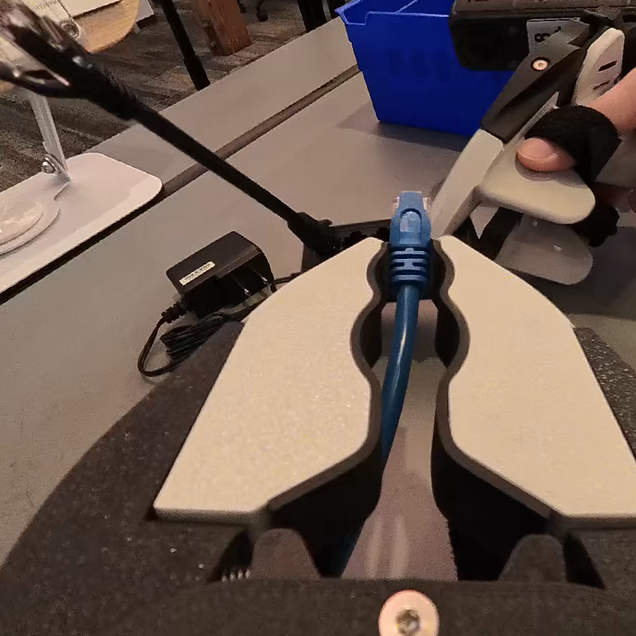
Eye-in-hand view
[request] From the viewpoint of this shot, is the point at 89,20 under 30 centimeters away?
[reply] no
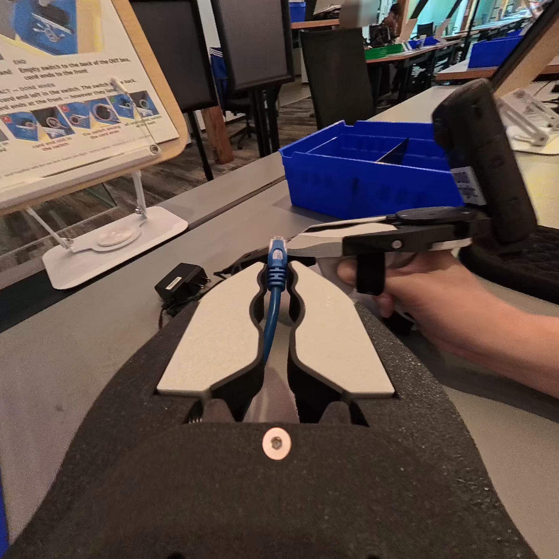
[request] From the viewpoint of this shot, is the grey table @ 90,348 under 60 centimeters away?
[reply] yes
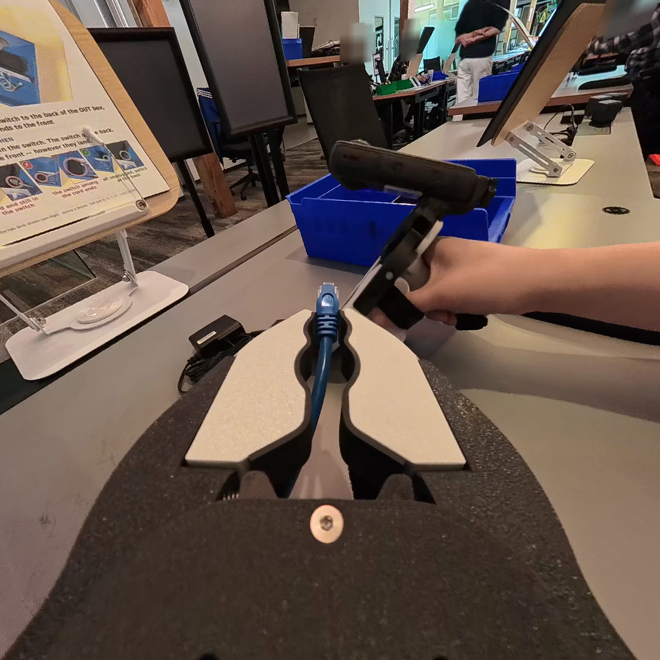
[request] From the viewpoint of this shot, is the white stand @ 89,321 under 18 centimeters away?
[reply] no
